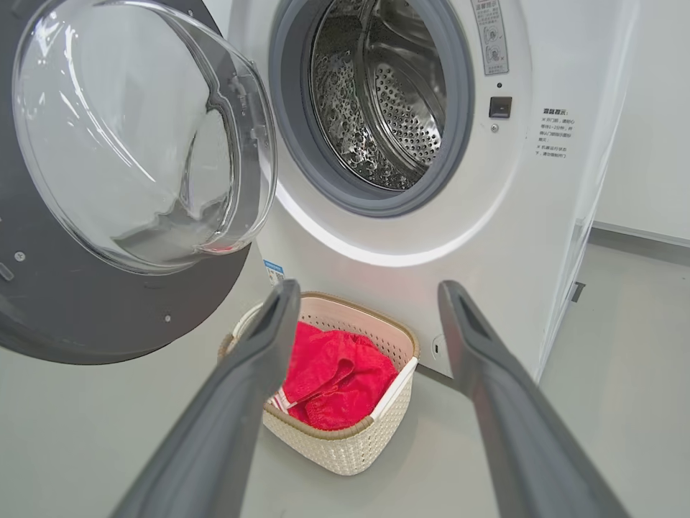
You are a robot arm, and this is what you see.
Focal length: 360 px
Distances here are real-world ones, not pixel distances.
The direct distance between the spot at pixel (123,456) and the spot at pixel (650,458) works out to 78.7 centimetres.
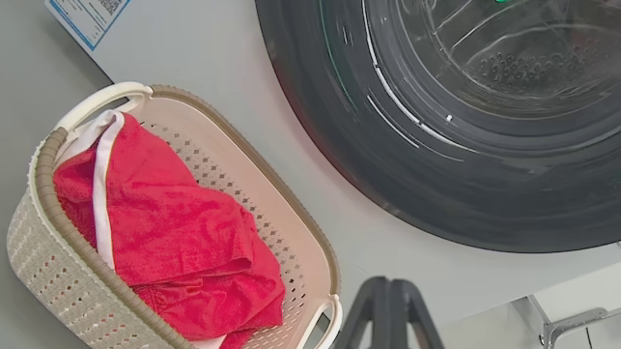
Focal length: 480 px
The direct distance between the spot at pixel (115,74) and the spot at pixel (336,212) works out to 29.1 centimetres.
